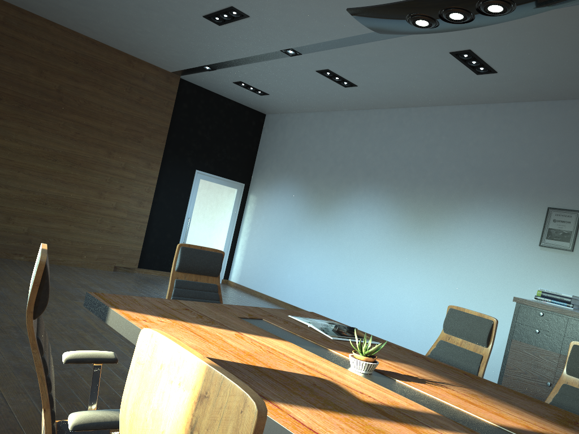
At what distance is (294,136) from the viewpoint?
9.84m

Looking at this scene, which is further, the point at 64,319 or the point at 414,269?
the point at 414,269

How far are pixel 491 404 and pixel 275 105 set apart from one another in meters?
8.19

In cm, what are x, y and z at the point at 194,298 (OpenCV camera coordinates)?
(-68, 42, 362)

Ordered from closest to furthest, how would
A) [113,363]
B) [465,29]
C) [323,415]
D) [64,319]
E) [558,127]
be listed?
[323,415] < [113,363] < [465,29] < [64,319] < [558,127]

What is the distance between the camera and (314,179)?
30.3 ft

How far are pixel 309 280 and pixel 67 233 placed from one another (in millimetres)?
4170

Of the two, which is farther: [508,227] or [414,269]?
[414,269]

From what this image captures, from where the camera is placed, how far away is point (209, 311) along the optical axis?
301cm

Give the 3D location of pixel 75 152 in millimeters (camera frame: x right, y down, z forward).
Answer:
(-3498, -1427, 8186)

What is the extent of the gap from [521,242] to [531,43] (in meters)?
2.44

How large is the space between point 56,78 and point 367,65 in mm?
4841

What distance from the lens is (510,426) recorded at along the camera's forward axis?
203 centimetres

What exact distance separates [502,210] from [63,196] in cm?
668

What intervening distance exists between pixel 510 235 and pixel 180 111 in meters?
6.16

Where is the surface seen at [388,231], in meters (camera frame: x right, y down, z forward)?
(1.55, -0.14, 7.80)

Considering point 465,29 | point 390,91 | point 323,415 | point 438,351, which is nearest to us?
point 323,415

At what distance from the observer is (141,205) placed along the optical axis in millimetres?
9062

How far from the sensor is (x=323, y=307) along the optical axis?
8.56m

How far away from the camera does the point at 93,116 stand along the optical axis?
27.1 ft

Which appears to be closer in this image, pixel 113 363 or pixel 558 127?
pixel 113 363

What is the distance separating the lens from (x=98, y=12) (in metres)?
6.84

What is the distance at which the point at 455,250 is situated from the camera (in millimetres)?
6914
